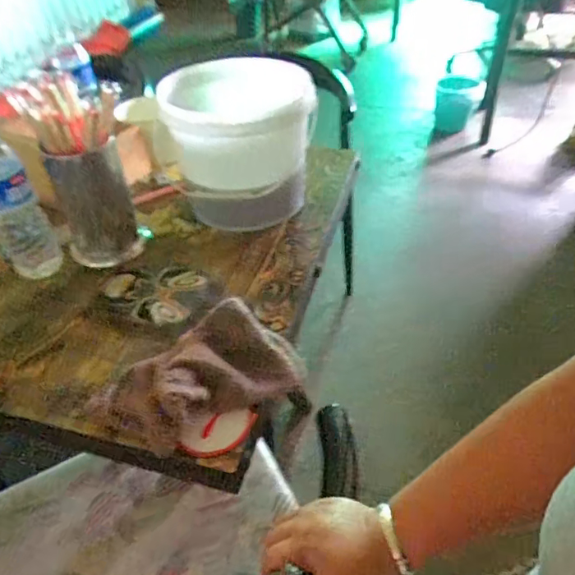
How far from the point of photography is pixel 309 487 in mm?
1334

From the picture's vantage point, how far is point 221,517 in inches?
29.48

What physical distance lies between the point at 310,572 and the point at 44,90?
632 mm

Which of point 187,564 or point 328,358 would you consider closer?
point 187,564

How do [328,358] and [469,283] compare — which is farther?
[469,283]

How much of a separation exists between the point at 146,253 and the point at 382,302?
115.3 cm

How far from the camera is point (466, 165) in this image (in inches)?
99.69

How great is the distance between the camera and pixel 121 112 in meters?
0.927

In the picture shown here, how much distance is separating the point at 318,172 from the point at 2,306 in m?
0.553

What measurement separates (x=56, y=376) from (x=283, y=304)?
0.293 metres

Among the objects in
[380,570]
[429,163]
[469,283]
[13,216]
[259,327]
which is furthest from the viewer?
[429,163]

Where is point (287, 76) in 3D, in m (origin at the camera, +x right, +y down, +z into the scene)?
(-0.001, -0.342, 0.813)

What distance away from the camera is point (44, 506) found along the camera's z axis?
0.763 m

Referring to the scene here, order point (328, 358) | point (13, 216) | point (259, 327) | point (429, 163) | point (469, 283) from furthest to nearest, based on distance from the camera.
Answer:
1. point (429, 163)
2. point (469, 283)
3. point (328, 358)
4. point (13, 216)
5. point (259, 327)

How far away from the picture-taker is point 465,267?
6.357ft

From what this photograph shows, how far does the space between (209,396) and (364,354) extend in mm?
1272

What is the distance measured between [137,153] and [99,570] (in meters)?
0.711

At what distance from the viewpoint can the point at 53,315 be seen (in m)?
0.694

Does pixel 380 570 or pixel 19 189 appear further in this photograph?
pixel 19 189

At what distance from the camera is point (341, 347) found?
171.7 centimetres

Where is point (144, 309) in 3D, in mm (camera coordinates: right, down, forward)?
(-193, 29, 679)

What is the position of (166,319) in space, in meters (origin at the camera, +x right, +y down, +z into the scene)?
(-0.160, 0.042, 0.660)

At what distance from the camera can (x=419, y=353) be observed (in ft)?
5.923
